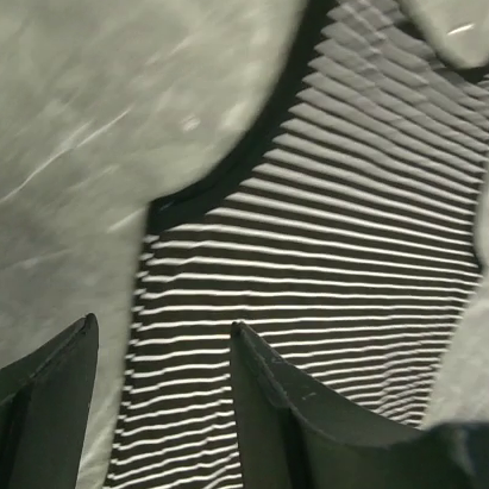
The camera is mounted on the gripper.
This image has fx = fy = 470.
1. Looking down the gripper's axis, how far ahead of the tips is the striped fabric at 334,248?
14.7 centimetres.
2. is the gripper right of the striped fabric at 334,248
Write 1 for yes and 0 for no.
0
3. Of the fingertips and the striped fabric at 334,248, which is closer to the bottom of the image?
The fingertips.
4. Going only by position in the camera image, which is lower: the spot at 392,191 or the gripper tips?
The gripper tips.
